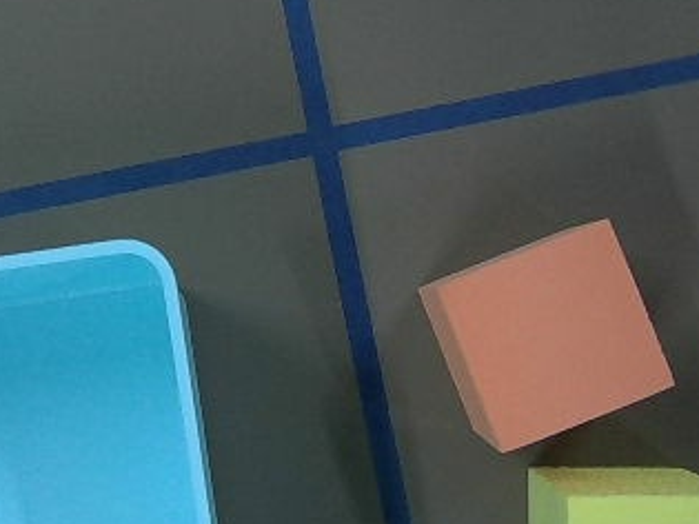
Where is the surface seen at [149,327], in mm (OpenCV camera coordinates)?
(-80, 26, 408)

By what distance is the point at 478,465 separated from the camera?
1.360 feet

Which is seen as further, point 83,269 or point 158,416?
point 158,416

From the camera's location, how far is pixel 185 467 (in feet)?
1.337

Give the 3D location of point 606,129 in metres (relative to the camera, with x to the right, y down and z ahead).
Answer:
(0.102, -0.053, 0.420)

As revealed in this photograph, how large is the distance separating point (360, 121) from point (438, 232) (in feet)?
0.178

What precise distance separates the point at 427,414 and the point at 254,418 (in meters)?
0.069

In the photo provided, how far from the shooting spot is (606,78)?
421 mm

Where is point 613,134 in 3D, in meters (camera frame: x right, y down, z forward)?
(0.105, -0.051, 0.420)

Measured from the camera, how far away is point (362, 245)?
415 mm

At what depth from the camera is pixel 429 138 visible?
41.7 centimetres

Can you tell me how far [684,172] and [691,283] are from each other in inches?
1.74

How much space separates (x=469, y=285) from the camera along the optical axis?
0.359m

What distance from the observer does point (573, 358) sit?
0.358m

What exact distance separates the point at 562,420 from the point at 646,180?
0.116 m

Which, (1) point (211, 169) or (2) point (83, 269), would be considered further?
(1) point (211, 169)

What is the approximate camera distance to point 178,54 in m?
0.413

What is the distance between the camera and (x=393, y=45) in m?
0.417

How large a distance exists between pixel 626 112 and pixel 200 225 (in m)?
0.176

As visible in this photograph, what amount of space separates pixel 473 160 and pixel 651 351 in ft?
0.348

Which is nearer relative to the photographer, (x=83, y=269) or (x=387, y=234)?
(x=83, y=269)
